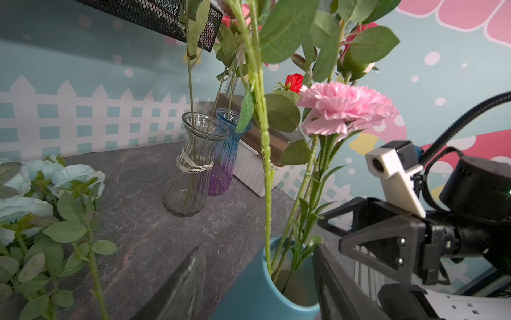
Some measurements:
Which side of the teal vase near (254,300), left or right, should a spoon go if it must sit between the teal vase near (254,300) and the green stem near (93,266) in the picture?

left

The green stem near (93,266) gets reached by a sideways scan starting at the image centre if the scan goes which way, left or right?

left

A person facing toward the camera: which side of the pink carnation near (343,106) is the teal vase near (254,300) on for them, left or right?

right

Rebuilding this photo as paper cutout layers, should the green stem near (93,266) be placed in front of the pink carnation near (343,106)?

no

